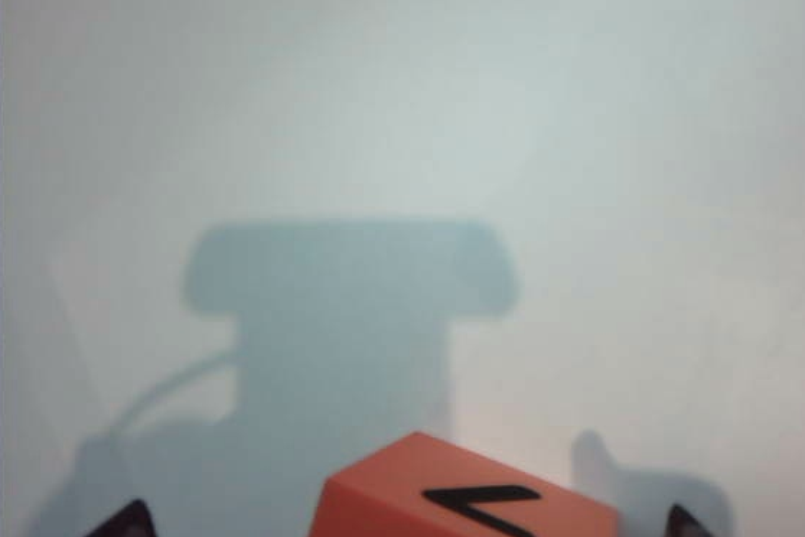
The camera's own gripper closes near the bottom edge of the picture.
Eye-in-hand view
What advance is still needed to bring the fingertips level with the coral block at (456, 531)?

Roughly 0.007 m.

